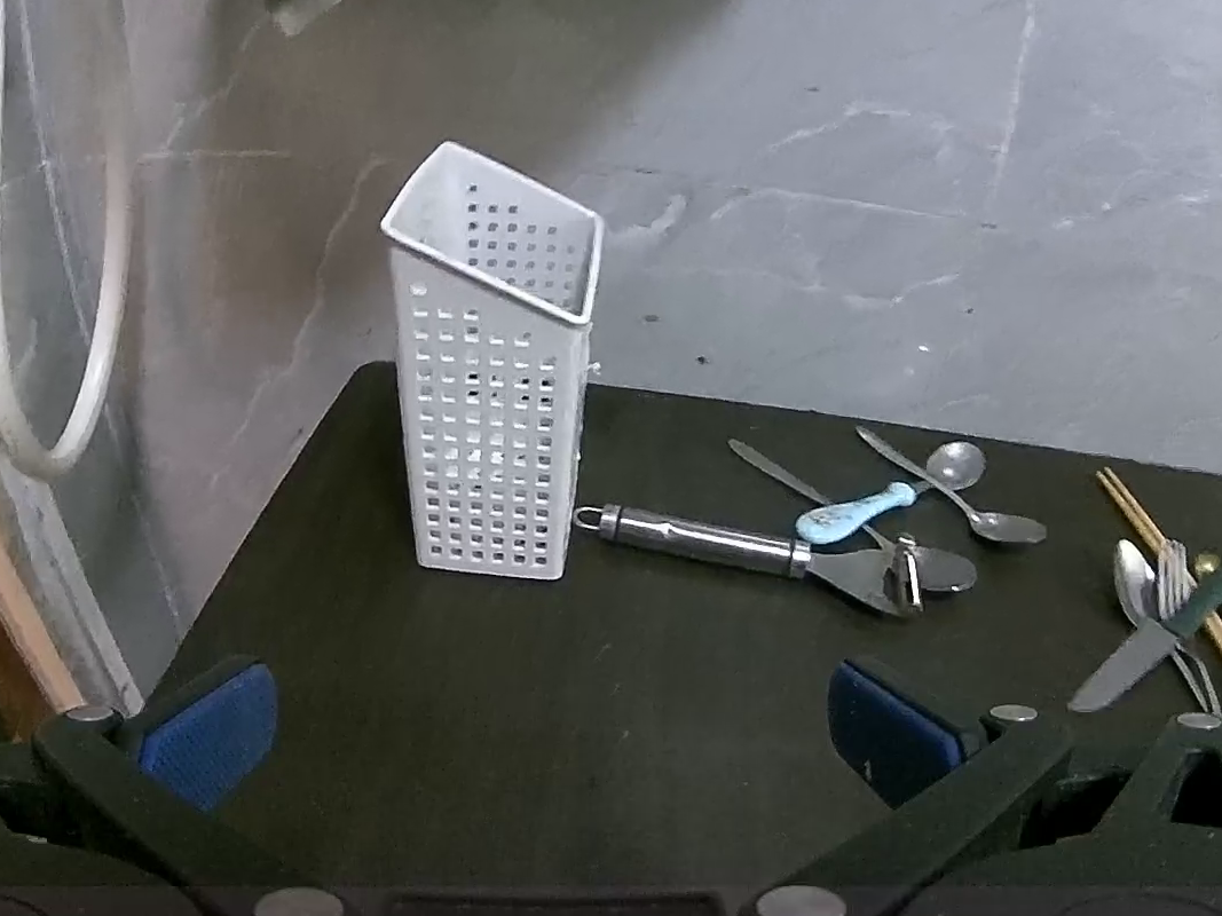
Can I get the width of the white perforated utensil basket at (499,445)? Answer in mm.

75

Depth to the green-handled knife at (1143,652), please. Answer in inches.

13.9

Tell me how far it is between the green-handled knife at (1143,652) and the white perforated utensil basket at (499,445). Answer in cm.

34.4

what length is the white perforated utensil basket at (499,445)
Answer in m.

0.196

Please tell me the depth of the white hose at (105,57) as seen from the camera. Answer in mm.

396

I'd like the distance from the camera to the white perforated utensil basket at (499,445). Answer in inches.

14.0

